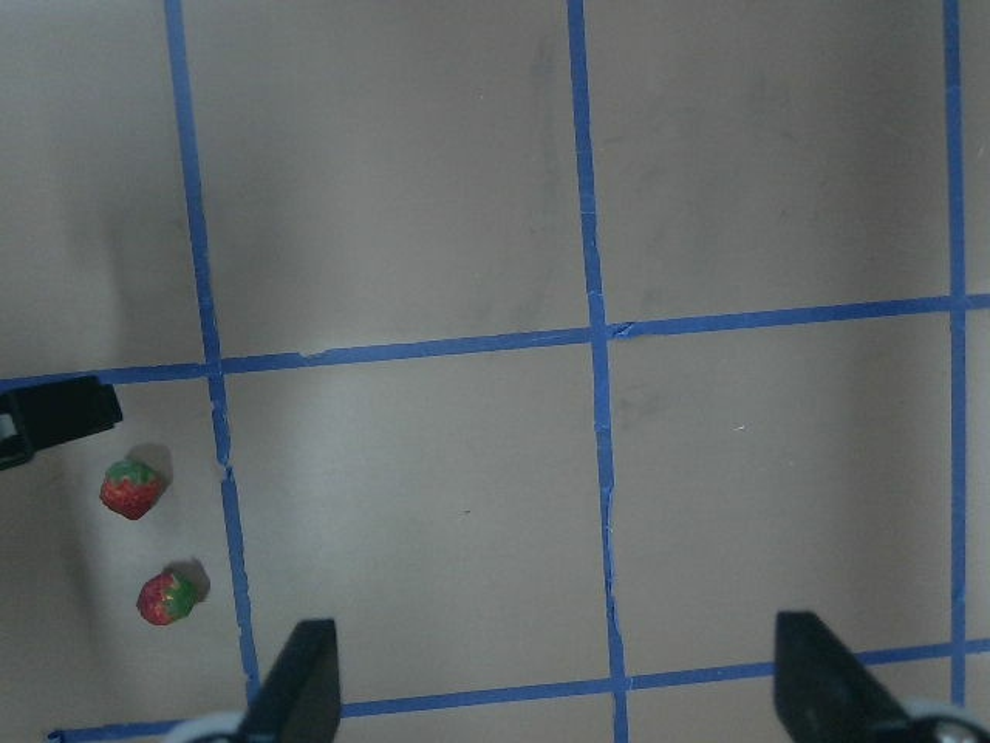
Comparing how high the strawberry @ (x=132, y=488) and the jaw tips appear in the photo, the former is higher.
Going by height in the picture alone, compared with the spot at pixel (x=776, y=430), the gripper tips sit lower.
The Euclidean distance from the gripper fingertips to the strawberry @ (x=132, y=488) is 35.4 cm.
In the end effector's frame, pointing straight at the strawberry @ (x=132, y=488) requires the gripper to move down.
